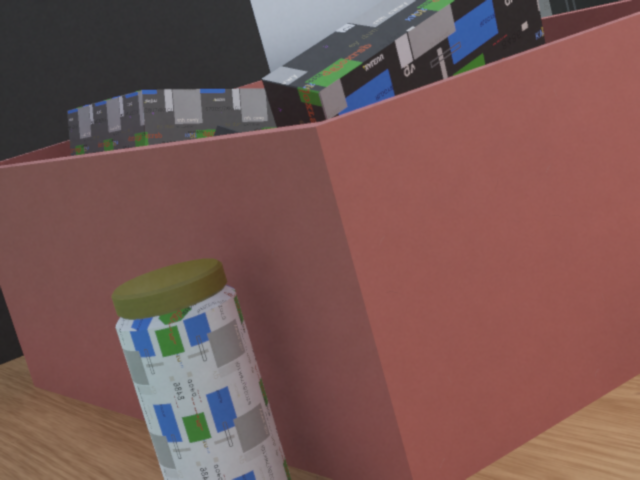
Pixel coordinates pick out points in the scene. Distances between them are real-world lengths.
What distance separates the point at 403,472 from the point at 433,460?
18mm

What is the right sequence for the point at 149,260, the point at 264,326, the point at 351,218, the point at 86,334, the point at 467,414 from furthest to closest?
1. the point at 86,334
2. the point at 149,260
3. the point at 264,326
4. the point at 467,414
5. the point at 351,218

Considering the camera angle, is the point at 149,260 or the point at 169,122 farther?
the point at 169,122

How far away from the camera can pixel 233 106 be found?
3.355ft

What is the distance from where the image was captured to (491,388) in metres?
0.675

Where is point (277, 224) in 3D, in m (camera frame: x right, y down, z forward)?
(-0.025, -0.009, 0.668)

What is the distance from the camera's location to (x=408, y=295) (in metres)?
0.639

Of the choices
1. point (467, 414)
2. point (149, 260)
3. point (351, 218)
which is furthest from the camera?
point (149, 260)

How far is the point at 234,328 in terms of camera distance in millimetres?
668

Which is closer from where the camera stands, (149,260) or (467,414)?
(467,414)

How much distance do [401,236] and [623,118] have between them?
19.4 cm

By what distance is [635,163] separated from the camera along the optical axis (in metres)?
0.743

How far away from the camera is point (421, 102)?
25.33 inches

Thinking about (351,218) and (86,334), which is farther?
(86,334)

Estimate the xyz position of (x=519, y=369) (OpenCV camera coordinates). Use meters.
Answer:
(0.118, 0.077, 0.687)

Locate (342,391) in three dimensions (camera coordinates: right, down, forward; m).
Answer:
(0.013, 0.088, 0.671)

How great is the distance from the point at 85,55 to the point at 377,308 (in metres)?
0.794

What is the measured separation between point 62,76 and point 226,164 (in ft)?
2.204

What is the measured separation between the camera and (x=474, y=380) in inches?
26.26

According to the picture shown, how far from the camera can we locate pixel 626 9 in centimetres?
90.4

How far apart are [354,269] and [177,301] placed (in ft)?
0.342

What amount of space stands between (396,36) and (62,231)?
0.335m

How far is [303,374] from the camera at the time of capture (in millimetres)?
702
